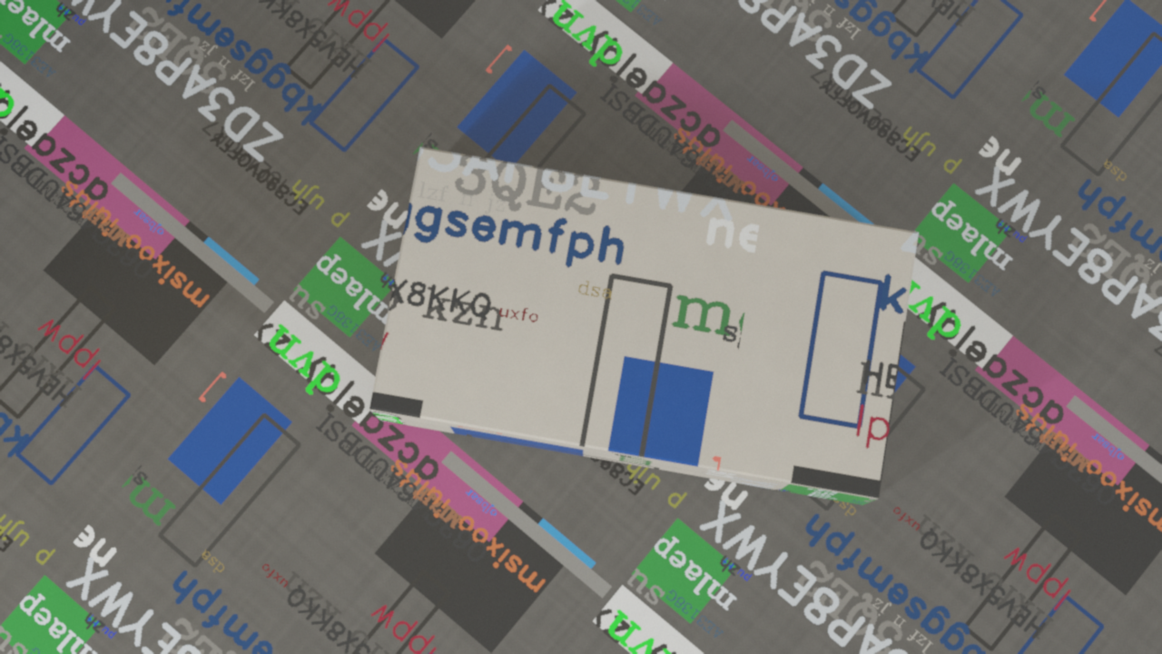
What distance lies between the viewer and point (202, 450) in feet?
2.137

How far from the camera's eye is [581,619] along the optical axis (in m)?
0.642

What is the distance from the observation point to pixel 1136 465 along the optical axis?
65.1 cm

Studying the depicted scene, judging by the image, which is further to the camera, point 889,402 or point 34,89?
point 34,89

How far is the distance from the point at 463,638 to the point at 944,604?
16.8 cm

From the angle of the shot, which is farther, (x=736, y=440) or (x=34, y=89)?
(x=34, y=89)

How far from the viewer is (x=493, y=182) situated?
62.9 cm

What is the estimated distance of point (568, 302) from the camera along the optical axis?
622mm

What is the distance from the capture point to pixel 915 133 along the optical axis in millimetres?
670

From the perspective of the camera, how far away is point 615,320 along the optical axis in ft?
2.038

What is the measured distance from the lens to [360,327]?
65.8 centimetres

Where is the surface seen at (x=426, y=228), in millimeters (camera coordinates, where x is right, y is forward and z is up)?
(-52, 626, 33)

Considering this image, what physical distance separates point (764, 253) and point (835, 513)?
97 millimetres

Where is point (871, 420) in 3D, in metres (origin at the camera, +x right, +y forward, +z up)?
(0.097, 0.616, -0.031)

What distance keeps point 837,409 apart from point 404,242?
15.6 cm

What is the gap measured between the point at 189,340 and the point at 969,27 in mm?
305

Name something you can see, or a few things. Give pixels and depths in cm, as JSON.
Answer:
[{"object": "box", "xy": [645, 326], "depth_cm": 62.1}]
